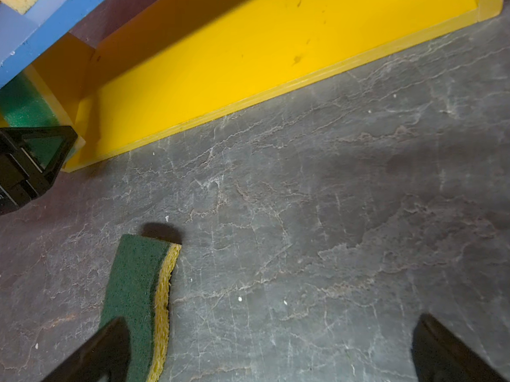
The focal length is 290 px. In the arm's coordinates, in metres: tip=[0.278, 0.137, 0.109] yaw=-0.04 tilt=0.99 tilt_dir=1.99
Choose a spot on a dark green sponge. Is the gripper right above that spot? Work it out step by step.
Dark green sponge: at (134, 298)
Spot straight below the gripper: (361, 320)
Gap right in the image ~ -0.181 m
Gap up in the image ~ 0.009 m
Image right, in the arm's axes = (cos(yaw), sin(yaw)) = (cos(-0.04), sin(-0.04)) = (0.999, -0.040)
Image up, in the arm's axes = (-sin(yaw), cos(yaw)) = (0.040, 0.999)
Move = gap right * image right + gap up * image up = -0.181 * (0.999, -0.040) + 0.009 * (0.040, 0.999) = (-0.180, 0.016) m
New position = tip + move = (0.278, 0.137) + (-0.180, 0.016) = (0.098, 0.153) m
Length of the move = sqrt((-0.180)**2 + 0.016**2) = 0.181 m
Lined up (within 0.02 m)? 0.181 >= 0.02, so no
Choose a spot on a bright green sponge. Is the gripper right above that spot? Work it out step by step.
Bright green sponge: at (22, 107)
Spot straight below the gripper: (361, 320)
Gap right in the image ~ -0.333 m
Gap up in the image ~ 0.195 m
Image right, in the arm's axes = (cos(yaw), sin(yaw)) = (cos(-0.04), sin(-0.04)) = (0.999, -0.040)
Image up, in the arm's axes = (-sin(yaw), cos(yaw)) = (0.040, 0.999)
Move = gap right * image right + gap up * image up = -0.333 * (0.999, -0.040) + 0.195 * (0.040, 0.999) = (-0.325, 0.208) m
New position = tip + move = (0.278, 0.137) + (-0.325, 0.208) = (-0.047, 0.345) m
Length of the move = sqrt((-0.325)**2 + 0.208**2) = 0.386 m
Lined up (within 0.02 m)? 0.386 >= 0.02, so no
